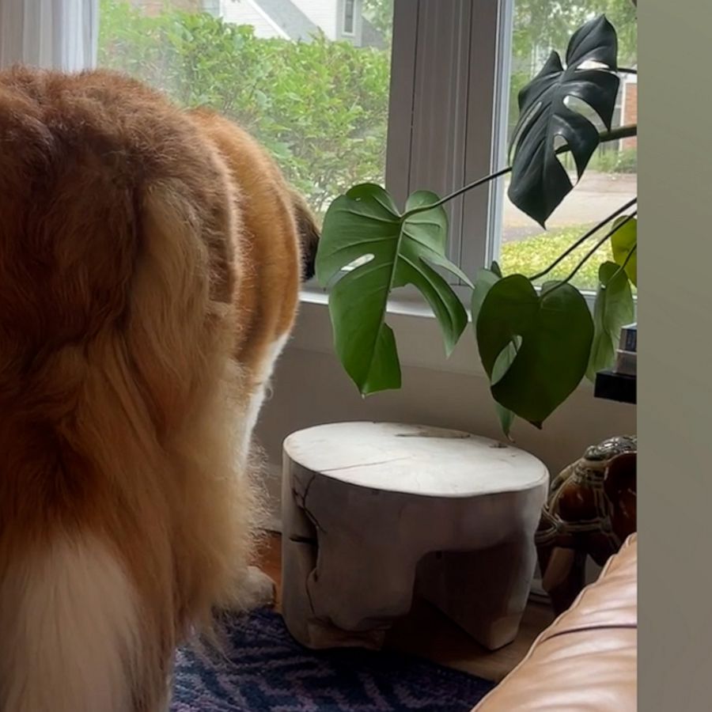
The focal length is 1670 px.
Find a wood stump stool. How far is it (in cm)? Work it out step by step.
Location: (404, 531)
Opposite edges: (283, 536), (536, 526)
Apparent size = sqrt((536 - 283)^2 + (536 - 526)^2) = 253 px
Physical size ≈ 43.9 cm
Distance from the camera = focal length * physical size / apparent size = 1670 * 43.9 / 253 = 289.8 cm
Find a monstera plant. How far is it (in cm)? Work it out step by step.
Location: (502, 304)
Opposite edges: (373, 391), (627, 69)
Apparent size = sqrt((627 - 373)^2 + (391 - 69)^2) = 410 px
Physical size ≈ 63.7 cm
Distance from the camera = focal length * physical size / apparent size = 1670 * 63.7 / 410 = 259.5 cm
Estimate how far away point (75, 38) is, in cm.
362.9
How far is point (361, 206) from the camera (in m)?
2.742
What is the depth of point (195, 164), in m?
2.289
